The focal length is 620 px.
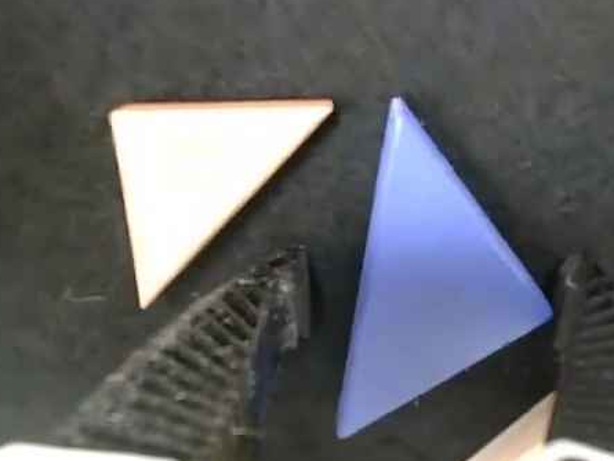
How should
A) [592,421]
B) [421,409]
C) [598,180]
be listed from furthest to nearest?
[421,409]
[598,180]
[592,421]

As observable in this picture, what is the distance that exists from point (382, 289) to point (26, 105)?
68 mm

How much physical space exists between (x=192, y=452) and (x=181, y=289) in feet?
0.145

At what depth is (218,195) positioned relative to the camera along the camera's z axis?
0.105m

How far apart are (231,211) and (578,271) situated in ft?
0.201

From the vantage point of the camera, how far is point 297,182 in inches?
4.33

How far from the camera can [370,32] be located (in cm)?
9.8

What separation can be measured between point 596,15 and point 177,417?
85 millimetres

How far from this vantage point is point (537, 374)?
12.3cm

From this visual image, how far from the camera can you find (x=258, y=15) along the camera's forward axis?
9.8 cm

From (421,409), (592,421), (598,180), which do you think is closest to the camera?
(592,421)

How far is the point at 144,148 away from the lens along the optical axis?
4.06 inches

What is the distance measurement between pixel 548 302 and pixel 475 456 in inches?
1.68

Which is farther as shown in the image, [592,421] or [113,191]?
[113,191]

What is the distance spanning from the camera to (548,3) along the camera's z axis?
9.3cm

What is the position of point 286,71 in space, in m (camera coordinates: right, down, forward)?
(-0.003, -0.026, 0.101)

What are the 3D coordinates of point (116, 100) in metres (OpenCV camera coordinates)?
(-0.032, -0.022, 0.107)

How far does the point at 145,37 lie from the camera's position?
102 mm

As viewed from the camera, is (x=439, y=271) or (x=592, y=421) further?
(x=439, y=271)

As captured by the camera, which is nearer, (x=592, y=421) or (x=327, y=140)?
(x=592, y=421)

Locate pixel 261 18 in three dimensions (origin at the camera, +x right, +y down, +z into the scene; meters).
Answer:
(-0.007, -0.034, 0.098)

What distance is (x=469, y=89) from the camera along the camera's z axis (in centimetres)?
10.0

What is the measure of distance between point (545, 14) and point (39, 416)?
127 mm
